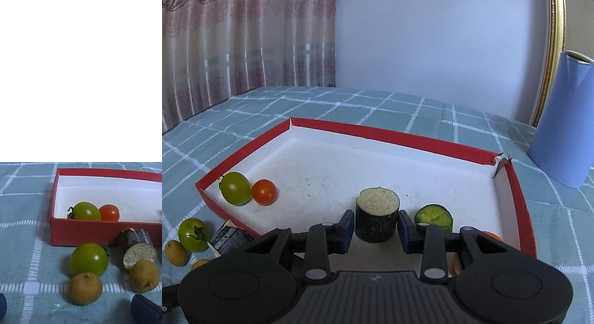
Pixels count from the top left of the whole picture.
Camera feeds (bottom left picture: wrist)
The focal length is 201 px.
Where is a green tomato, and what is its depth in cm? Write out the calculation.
Pixel: (88, 259)
Edge pixels: (69, 259), (108, 260)
Apparent size = sqrt((108 - 69)**2 + (260 - 259)**2) = 39 px
Actual size ~ 3.3 cm
Depth = focal length * actual size / apparent size = 201 * 3.3 / 39 = 17.0 cm
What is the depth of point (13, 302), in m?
0.155
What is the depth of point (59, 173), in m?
0.342
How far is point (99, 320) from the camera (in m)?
0.142
